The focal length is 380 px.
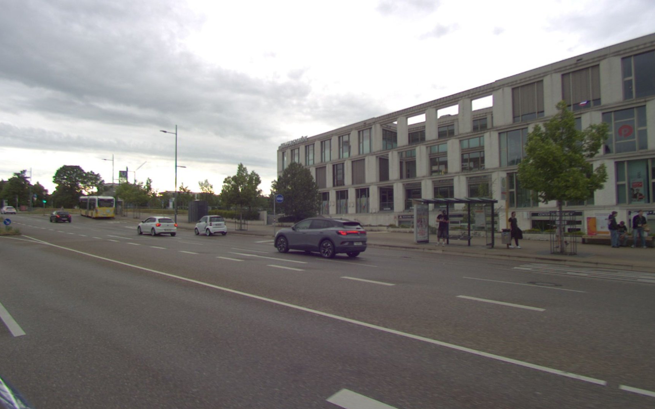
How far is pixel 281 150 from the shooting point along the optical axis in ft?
225

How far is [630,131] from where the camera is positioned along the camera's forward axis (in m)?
30.4

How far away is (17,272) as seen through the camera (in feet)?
31.0

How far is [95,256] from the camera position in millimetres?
12761

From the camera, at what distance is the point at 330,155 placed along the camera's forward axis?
58.5m

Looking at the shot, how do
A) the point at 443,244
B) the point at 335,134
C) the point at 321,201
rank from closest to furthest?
the point at 443,244, the point at 321,201, the point at 335,134

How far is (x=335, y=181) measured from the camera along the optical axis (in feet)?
188

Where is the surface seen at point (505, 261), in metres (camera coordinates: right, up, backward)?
(7.21, -2.23, -15.79)

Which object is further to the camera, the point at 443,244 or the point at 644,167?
the point at 644,167

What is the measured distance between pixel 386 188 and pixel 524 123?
19909 mm

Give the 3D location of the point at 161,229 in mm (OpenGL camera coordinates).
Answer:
(-11922, -1739, -26930)

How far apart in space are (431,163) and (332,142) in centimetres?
1462

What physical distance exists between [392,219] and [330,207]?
40.4 ft

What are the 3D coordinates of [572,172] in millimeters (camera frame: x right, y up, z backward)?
(9717, 1246, -15583)

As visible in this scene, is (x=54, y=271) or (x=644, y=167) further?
(x=644, y=167)

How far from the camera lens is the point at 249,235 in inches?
1152

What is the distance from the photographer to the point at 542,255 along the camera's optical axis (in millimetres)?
15910

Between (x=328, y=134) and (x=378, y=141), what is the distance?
10.7 meters

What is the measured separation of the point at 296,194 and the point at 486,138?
19916mm

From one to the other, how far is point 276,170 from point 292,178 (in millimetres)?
28799

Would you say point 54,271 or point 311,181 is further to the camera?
point 311,181

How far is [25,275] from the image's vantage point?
887cm

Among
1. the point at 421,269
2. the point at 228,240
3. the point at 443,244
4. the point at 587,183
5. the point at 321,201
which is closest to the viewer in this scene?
the point at 421,269
